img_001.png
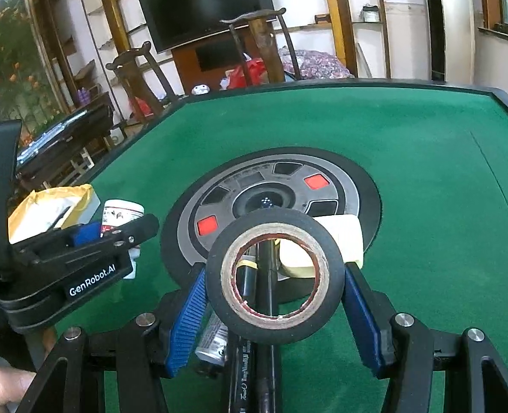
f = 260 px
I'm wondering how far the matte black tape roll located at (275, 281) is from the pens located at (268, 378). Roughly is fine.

approx. 0.07 m

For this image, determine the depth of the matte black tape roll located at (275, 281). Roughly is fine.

approx. 0.17 m

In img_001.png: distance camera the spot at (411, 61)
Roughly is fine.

approx. 1.56 m

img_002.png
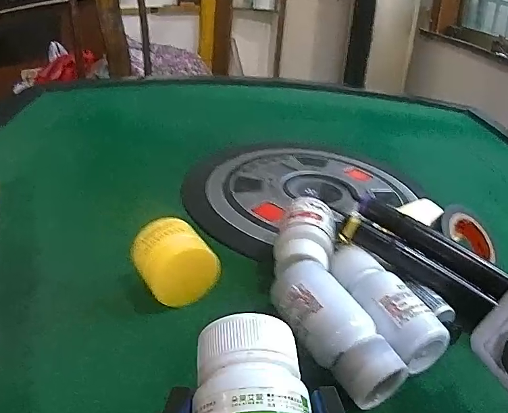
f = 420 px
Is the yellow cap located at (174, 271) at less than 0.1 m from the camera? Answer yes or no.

no

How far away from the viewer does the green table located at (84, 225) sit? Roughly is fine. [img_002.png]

approx. 0.29 m

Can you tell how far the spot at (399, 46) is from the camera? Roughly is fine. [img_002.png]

approx. 1.87 m

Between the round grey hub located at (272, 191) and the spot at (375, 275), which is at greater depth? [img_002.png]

the round grey hub located at (272, 191)

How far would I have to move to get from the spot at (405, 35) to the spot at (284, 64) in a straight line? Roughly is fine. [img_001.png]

approx. 1.04 m

